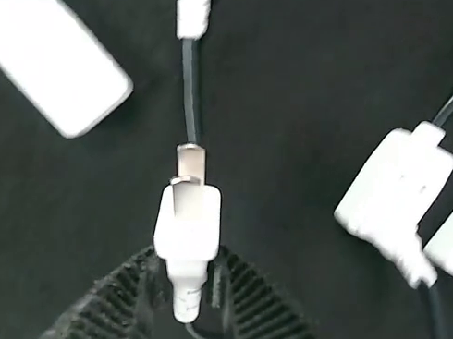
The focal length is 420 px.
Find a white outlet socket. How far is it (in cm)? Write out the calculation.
Position in the image: (54, 58)
Opposite edges: (16, 86), (84, 24)
Span in pixels = sqrt((84 - 16)^2 + (86 - 24)^2) = 92 px
Real span ≈ 3.4 cm
Depth = focal length * real span / span in pixels = 420 * 3.4 / 92 = 15.5 cm
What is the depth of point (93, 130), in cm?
18.1
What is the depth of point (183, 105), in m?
0.183
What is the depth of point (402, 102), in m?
0.197
